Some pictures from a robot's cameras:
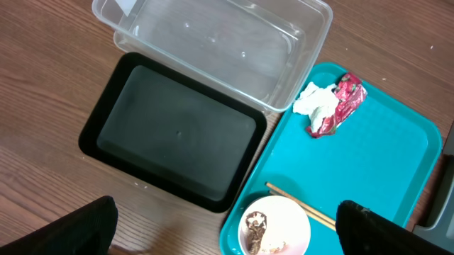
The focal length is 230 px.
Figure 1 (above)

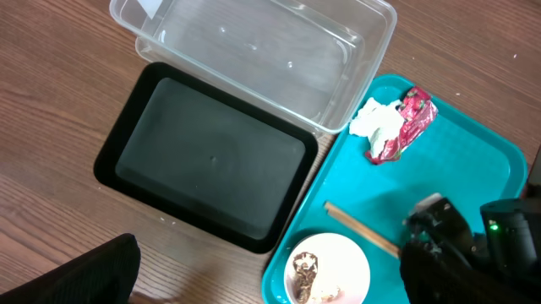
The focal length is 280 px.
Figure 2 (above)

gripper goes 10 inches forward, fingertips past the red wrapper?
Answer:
No
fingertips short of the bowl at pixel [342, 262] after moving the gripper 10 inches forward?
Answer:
No
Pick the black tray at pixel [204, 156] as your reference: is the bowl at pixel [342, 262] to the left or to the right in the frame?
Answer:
Right
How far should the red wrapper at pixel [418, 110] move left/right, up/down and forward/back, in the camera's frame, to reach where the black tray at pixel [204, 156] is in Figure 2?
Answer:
12.9 inches to the left, then 2.8 inches down, then 0.3 inches back
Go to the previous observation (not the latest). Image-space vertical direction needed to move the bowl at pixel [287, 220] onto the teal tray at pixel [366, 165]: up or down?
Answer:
Up
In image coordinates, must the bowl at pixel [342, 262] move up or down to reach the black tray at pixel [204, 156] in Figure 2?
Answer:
Up
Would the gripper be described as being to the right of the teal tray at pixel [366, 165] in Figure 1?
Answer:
No
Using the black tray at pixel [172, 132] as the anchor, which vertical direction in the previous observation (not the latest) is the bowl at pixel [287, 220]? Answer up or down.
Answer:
Down
